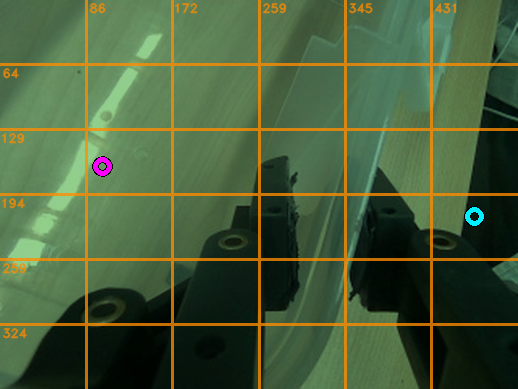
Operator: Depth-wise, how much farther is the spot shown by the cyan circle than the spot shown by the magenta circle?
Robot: Approximately 32 millimeters
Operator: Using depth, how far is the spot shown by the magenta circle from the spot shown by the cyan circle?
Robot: Approximately 204 millimeters
